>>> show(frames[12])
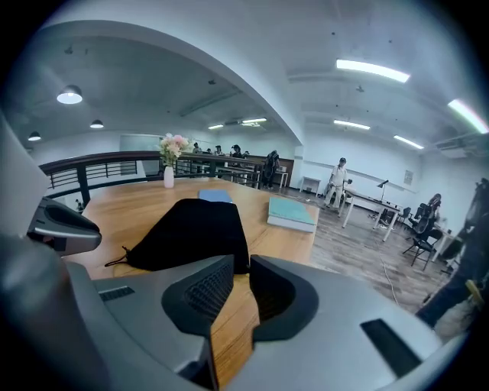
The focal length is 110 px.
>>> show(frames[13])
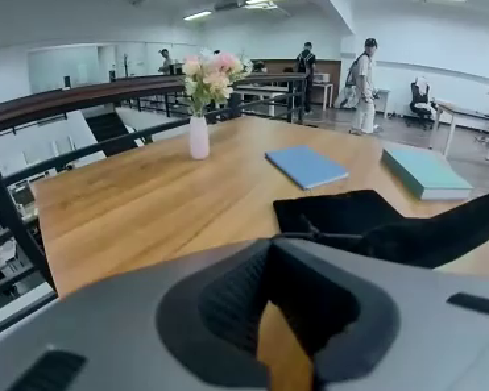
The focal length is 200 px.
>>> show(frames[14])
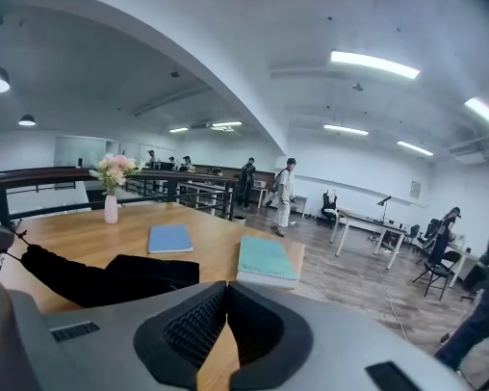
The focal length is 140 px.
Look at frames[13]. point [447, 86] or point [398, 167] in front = point [398, 167]
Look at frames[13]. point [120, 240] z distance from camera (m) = 0.31
